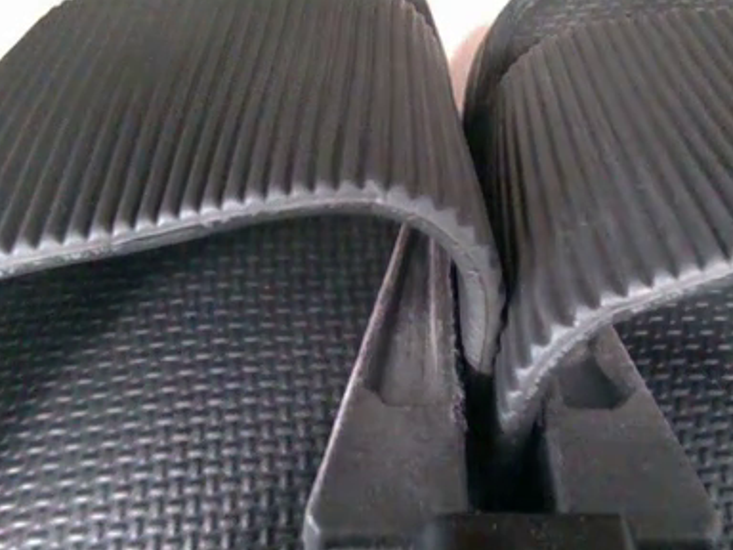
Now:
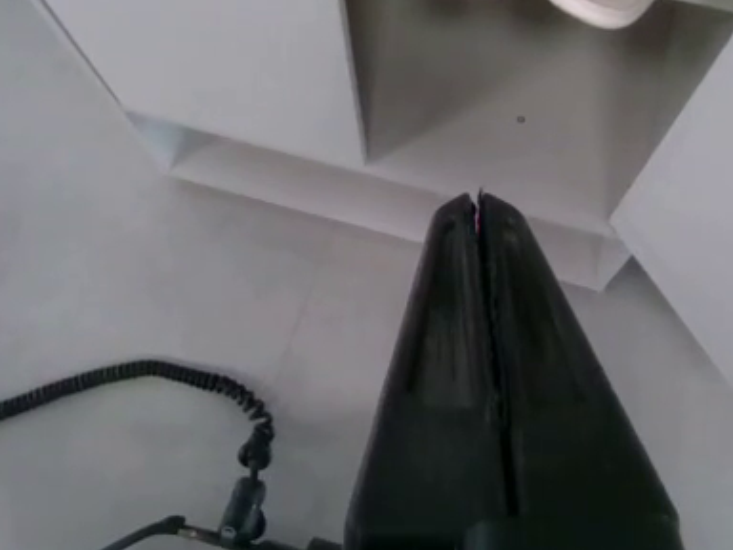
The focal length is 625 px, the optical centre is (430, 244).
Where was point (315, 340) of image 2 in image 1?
out of view
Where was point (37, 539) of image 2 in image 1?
out of view
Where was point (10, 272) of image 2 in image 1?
out of view
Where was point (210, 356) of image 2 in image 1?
out of view
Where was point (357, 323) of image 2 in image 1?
out of view
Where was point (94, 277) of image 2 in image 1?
out of view
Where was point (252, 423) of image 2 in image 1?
out of view
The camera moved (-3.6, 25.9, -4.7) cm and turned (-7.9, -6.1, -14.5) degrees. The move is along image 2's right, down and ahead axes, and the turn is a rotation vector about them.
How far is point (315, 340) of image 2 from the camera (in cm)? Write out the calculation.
Match in image 1: out of view, so can't triangulate
Depth by eye ≈ 77.9 cm
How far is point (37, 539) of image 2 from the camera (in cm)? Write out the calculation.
Match in image 1: out of view, so can't triangulate
Depth by eye ≈ 68.9 cm
